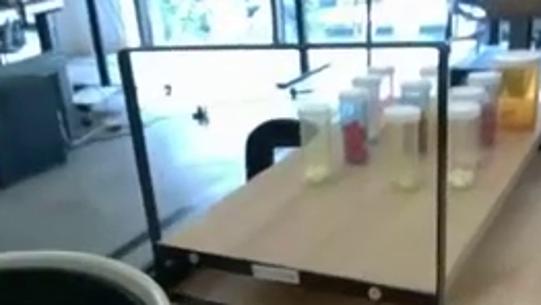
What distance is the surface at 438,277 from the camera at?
383 millimetres

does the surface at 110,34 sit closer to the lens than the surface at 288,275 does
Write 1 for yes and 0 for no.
0

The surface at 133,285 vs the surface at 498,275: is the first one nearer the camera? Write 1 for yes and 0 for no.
1

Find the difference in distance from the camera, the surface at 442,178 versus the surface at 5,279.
122 millimetres

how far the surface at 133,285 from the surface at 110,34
3996 millimetres

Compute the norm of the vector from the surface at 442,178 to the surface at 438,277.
62 millimetres

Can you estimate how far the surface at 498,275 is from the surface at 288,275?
160 millimetres

